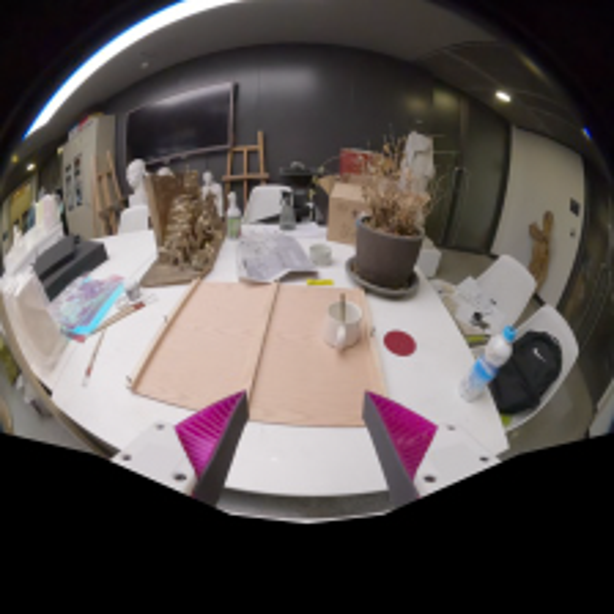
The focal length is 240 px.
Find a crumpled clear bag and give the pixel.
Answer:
(275, 256)

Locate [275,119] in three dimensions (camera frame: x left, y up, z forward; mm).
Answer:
(355, 2003, 1964)

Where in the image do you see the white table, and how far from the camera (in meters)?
(302,453), 0.362 meters

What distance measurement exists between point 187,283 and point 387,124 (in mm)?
2708

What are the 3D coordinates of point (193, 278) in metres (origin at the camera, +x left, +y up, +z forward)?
(0.401, 0.096, 0.763)

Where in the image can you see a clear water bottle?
[489, 357]

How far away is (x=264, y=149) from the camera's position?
2176mm

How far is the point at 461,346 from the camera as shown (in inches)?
23.00

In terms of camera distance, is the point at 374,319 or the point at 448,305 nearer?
the point at 374,319

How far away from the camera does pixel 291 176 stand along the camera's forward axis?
7.460ft

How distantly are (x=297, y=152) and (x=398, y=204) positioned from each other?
6.868ft

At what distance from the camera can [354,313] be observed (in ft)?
1.900

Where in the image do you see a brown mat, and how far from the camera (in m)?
[248,344], 0.564 m

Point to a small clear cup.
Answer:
(346,322)

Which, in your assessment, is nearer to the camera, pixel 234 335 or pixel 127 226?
pixel 234 335

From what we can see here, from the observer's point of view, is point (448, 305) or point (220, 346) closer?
point (220, 346)

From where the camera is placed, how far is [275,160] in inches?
89.20

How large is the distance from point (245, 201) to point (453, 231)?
9.805ft

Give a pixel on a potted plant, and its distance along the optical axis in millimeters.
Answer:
[390,248], 666 millimeters

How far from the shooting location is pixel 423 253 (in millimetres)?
2239

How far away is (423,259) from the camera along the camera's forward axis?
2276 mm

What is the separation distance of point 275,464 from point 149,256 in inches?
41.54

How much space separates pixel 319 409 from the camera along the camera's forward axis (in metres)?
0.436
